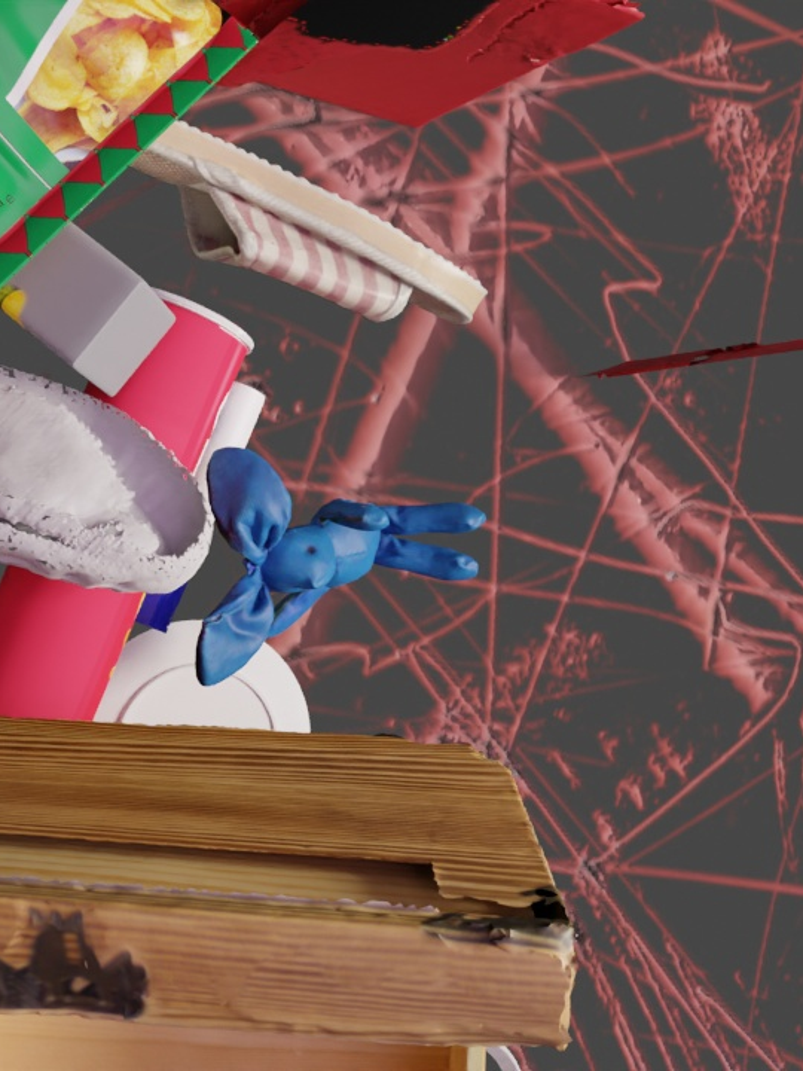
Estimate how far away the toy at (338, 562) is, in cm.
70.6
